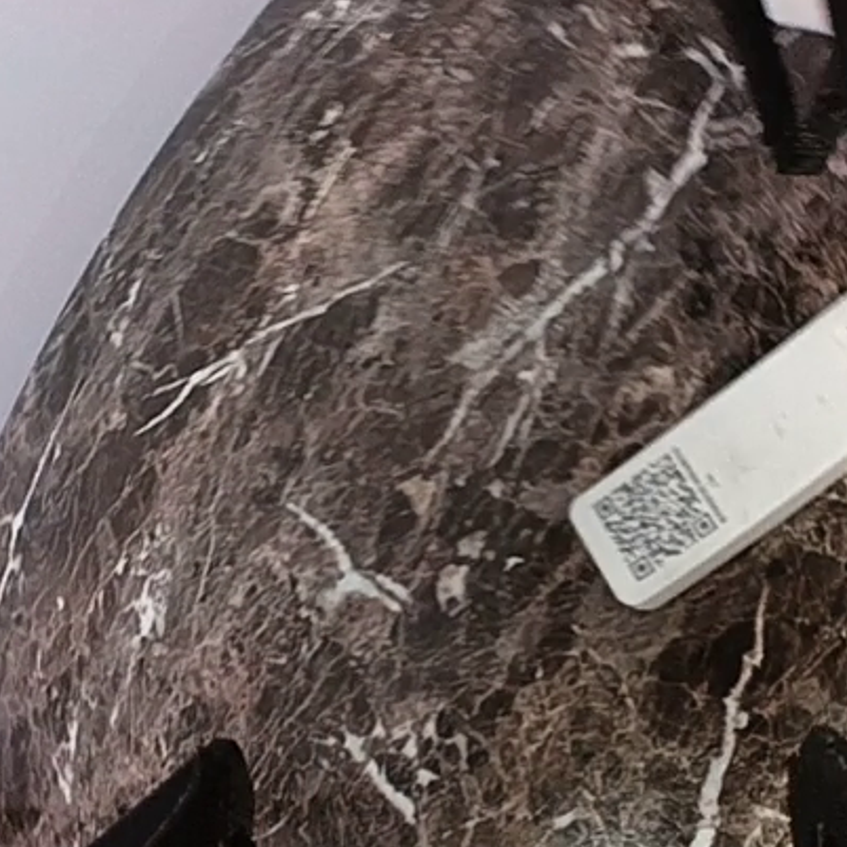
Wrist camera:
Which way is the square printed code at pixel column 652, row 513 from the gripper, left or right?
Right.

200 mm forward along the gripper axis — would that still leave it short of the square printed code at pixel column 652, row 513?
No.

